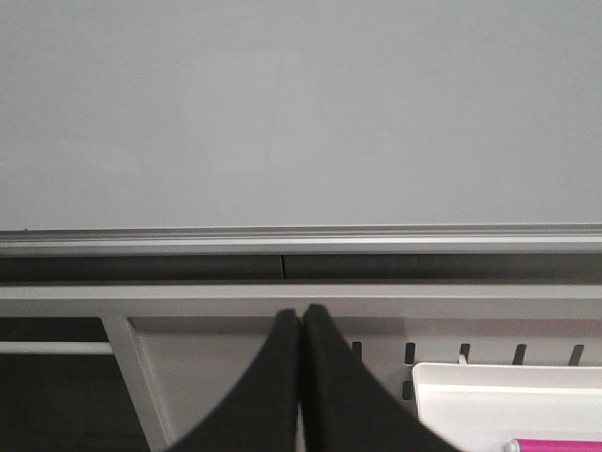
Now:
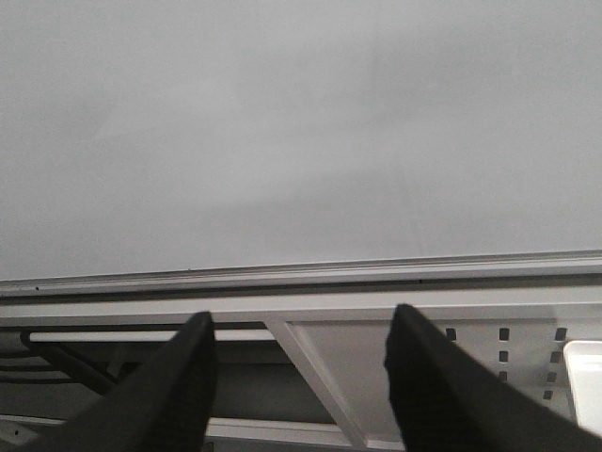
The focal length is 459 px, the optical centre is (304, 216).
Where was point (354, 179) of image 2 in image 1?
[216, 117]
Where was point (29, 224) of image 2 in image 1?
out of view
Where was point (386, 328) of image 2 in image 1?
[239, 339]
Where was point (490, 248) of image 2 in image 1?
[341, 222]
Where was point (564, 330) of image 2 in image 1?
[413, 345]
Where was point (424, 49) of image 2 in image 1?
out of view
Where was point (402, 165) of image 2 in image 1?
[261, 105]
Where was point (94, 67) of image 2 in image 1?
out of view
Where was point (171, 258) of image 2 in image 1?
[6, 210]
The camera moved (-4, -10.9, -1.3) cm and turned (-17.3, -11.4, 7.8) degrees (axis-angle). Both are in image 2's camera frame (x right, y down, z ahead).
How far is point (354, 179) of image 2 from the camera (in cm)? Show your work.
In image 1: (216, 117)
Lens distortion: small
With the camera's turn undone = (216, 117) rotated by (17.3, 11.4, -7.8) degrees = (280, -31)
Shift in y = -31 - 179 = -210 px
Pixels from centre = -31 - 216 = -247 px
Depth = (focal length * move down - pixels from centre * move ahead) / shift = (459 * (-10.9) - (-247) * (-1.3)) / (-210) = (-5003.1 - 321.1) / (-210) = -5324.2 / (-210) = 25.4 cm
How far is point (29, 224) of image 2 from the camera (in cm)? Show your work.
In image 1: out of view, so can't triangulate
Depth by eye: about 33.0 cm
